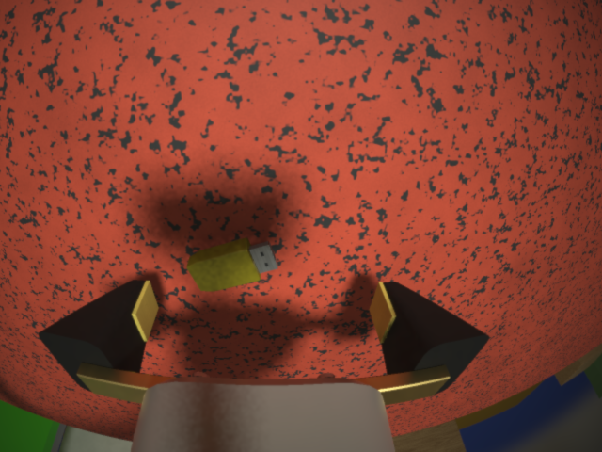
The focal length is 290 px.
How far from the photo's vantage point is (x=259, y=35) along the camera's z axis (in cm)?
8.5

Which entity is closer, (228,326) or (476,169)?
(476,169)

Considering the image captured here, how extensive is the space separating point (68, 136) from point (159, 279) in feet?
0.272

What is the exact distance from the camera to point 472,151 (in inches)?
4.65

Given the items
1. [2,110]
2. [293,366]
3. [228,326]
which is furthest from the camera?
[293,366]

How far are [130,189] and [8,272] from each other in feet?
0.417

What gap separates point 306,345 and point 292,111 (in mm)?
139

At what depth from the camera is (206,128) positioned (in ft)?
0.328

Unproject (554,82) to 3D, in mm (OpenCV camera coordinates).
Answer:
(137, -74, 101)

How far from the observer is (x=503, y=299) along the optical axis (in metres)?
0.186

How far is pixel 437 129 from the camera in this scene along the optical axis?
111 mm

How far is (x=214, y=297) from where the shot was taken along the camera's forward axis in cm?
14.5

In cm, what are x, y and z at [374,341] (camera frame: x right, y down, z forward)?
(5.1, 7.7, 18.4)

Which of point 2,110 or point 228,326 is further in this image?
point 228,326

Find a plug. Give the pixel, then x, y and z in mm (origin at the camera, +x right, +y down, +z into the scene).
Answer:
(230,265), at (-30, 17, 122)

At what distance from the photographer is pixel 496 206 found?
0.449ft

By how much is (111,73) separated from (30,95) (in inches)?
1.72

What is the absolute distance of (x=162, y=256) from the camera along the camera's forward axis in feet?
0.419
